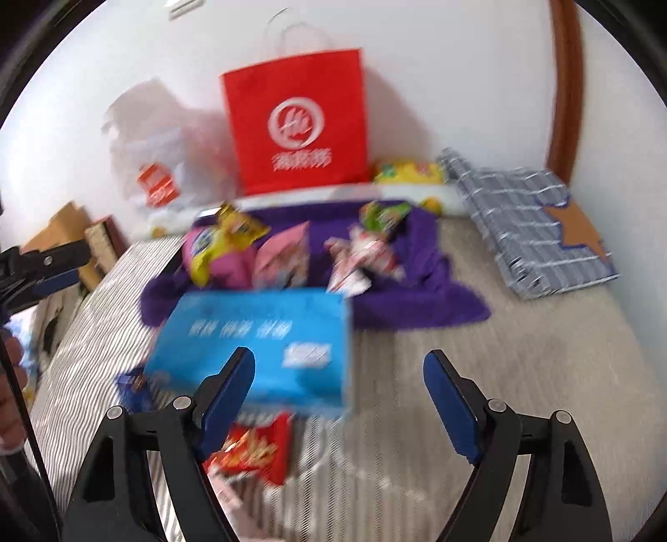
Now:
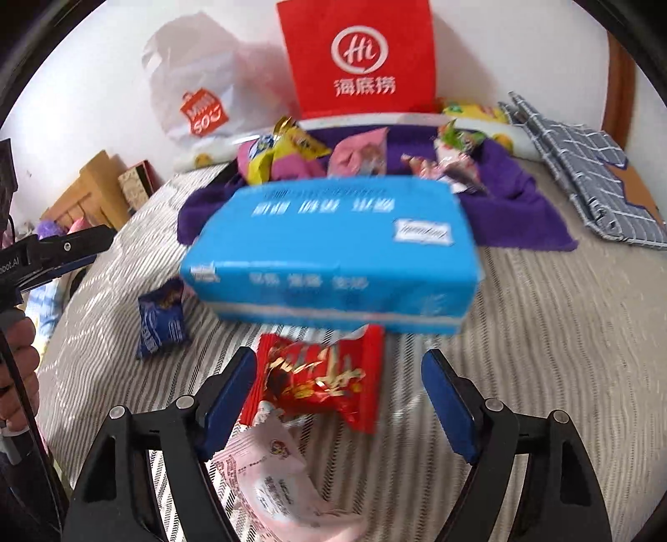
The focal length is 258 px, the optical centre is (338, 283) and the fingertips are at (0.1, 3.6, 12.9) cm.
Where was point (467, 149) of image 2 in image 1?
[388, 227]
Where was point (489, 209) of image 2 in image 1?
[390, 304]
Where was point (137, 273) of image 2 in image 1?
[110, 348]
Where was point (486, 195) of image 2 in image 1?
[395, 283]
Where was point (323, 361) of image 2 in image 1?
[246, 439]
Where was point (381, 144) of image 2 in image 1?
[301, 240]
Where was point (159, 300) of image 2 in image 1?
[131, 382]
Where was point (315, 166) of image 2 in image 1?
[250, 255]
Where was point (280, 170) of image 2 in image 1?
[217, 269]
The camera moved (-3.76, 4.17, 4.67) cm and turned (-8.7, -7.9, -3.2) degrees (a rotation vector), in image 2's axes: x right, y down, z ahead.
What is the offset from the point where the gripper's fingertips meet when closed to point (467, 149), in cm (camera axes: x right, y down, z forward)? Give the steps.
Same point in image 1: (388, 227)
Lens distortion: too large to triangulate
Depth ≈ 23.4 cm
Right of the camera ≈ 14.4 cm
Down from the camera ≈ -15.1 cm
Offset = (right, down, depth) - fingertips = (14.4, -15.1, 23.4) - (0.1, 3.6, 12.9) = (14.3, -18.7, 10.5) cm
If I closed now, would that point be between the fingertips? no
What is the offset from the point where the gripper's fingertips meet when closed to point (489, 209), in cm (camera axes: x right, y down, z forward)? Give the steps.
Same point in image 1: (390, 304)
Lens distortion: too large to triangulate
Depth ≈ 15.7 cm
Right of the camera ≈ 10.8 cm
Down from the camera ≈ -5.4 cm
Offset = (right, down, depth) - fingertips = (10.8, -5.4, 15.7) - (0.1, 3.6, 12.9) = (10.7, -9.0, 2.8) cm
If I closed now, would that point be between the fingertips? no
